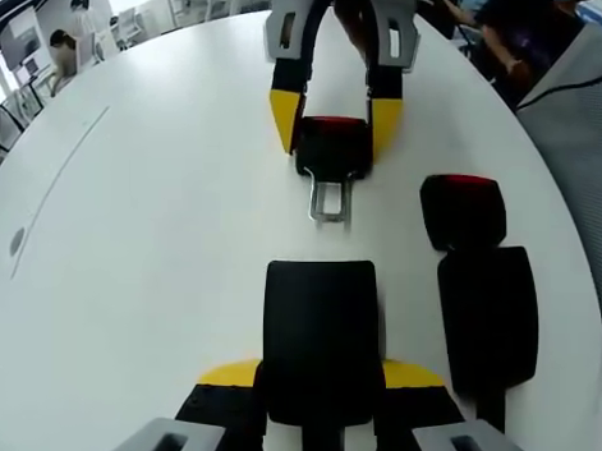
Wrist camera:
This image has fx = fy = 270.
further back: the point at (118, 47) or the point at (370, 429) = the point at (118, 47)
further back: the point at (244, 414) or the point at (355, 253) = the point at (355, 253)
further back: the point at (393, 189) or the point at (207, 136) = the point at (207, 136)
3D dist the point at (207, 136) to the point at (286, 40) = 4 in
the point at (286, 40) distance from lens = 6 in
dist the point at (393, 189) to the point at (370, 429) = 6 in
